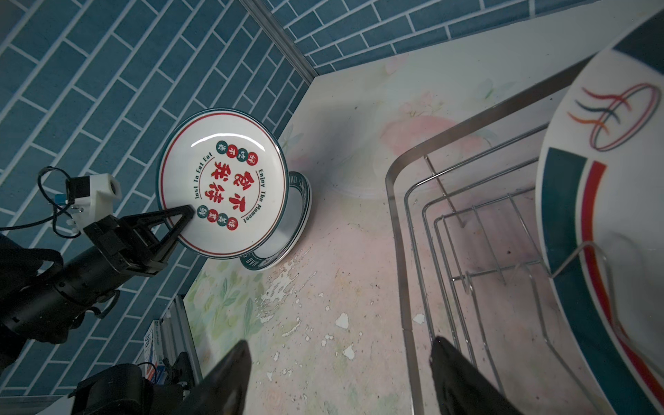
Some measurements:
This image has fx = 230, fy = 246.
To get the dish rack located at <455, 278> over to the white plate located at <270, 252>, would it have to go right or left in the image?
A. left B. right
A
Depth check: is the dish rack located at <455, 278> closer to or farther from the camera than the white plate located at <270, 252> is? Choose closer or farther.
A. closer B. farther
A
